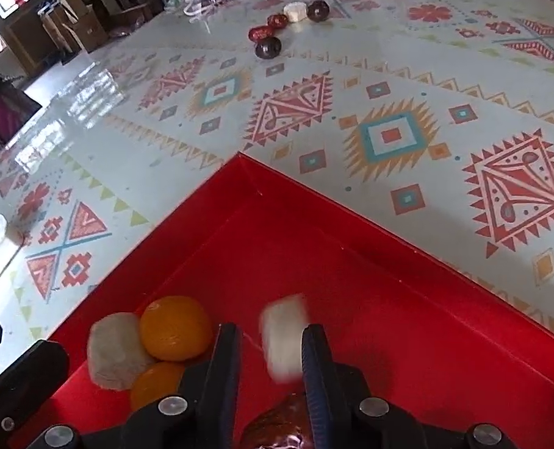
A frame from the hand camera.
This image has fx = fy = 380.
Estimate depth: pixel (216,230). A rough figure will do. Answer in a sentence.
The camera sees pixel (216,230) at a depth of 230 millimetres.
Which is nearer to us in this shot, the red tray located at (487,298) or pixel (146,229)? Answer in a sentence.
Out of the red tray located at (487,298) and pixel (146,229), closest to the camera is the red tray located at (487,298).
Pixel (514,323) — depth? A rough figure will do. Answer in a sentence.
Pixel (514,323) sits 119 millimetres from the camera.
